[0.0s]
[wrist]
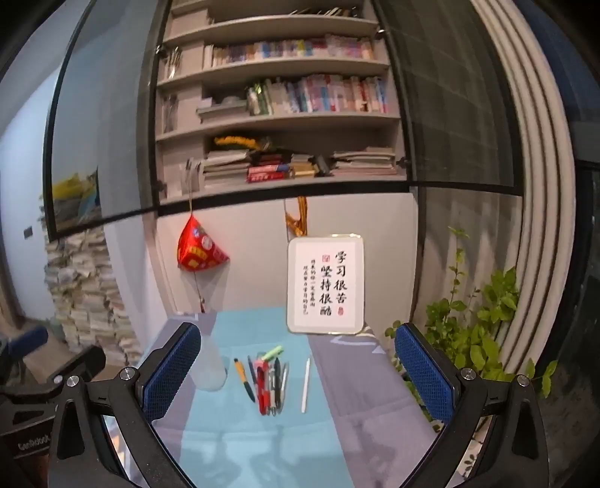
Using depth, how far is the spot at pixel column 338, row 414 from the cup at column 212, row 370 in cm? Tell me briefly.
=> Looks like 23.7 cm.
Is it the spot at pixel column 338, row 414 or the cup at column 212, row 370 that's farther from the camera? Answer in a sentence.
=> The cup at column 212, row 370 is further.
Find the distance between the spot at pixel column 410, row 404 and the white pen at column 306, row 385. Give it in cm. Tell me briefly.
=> Roughly 19.6 cm in a straight line.
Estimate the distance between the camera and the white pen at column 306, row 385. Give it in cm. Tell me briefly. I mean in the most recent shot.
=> Estimated at 38.6 cm.
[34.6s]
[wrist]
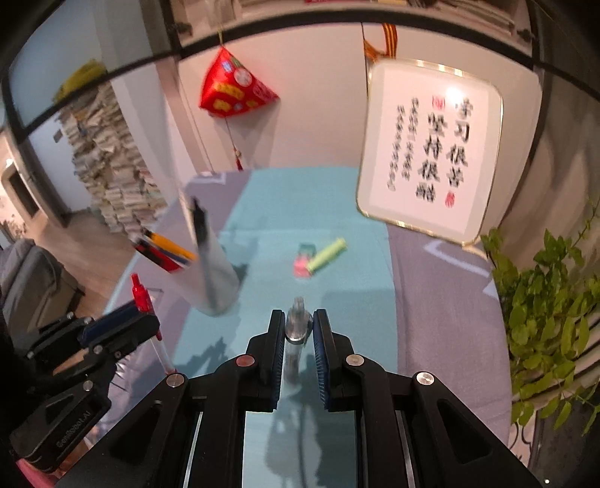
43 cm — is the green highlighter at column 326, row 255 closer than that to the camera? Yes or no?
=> Yes.
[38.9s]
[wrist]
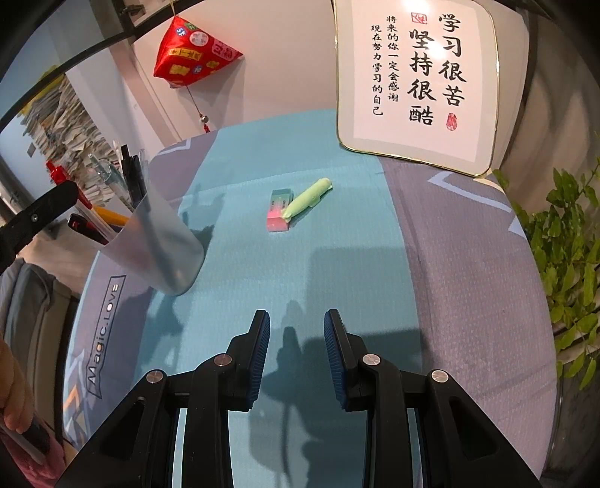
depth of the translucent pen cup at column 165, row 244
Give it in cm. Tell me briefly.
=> Estimated at 16.9 cm.
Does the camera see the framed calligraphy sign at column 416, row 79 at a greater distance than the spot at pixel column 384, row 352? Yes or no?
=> Yes.
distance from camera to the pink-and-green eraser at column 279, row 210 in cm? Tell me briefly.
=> About 21.3 cm from the camera.
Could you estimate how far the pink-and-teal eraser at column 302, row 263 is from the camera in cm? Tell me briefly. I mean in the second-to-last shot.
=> Somewhere near 28.3 cm.
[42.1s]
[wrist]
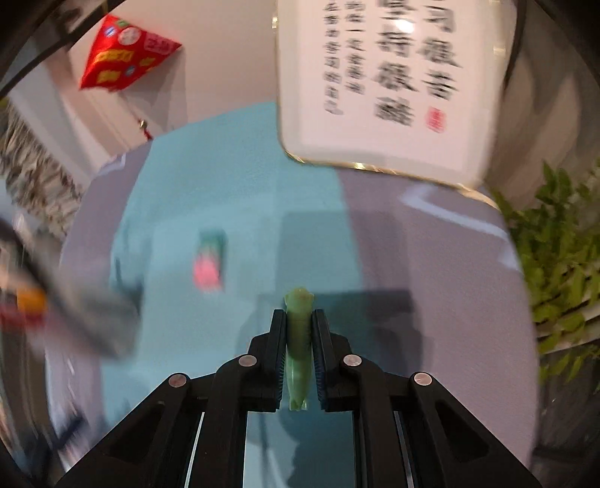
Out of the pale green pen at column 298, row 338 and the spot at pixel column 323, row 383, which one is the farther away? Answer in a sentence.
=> The pale green pen at column 298, row 338 is deeper.
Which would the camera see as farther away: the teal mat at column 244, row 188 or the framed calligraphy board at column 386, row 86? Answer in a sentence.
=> The teal mat is further.
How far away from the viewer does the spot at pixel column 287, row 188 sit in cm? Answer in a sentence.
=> That's 19.7 cm.
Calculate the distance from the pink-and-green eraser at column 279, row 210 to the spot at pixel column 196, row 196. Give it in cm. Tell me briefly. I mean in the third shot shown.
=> approx 13.6 cm
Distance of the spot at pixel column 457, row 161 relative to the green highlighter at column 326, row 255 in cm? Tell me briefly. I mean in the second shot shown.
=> About 22.0 cm, straight-line.
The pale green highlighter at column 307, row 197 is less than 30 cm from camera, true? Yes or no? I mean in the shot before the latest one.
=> Yes.
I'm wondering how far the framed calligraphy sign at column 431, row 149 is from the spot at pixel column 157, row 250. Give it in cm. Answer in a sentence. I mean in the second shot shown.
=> I'd say 34.8 cm.
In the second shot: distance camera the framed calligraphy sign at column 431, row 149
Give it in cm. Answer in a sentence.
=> It's roughly 24.5 cm from the lens.
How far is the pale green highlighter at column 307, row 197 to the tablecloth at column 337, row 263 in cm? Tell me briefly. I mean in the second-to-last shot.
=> About 7.1 cm apart.
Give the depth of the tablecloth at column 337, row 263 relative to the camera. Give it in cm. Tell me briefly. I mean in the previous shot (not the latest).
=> Roughly 18.7 cm from the viewpoint.
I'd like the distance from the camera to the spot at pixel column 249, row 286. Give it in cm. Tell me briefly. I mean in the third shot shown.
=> 19.3 cm.
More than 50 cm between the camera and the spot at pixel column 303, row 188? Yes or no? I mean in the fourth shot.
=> No.
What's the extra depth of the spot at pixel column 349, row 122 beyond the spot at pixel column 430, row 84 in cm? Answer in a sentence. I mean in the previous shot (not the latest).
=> My estimate is 6.9 cm.
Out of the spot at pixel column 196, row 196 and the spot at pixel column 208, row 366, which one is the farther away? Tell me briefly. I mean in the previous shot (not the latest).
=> the spot at pixel column 196, row 196
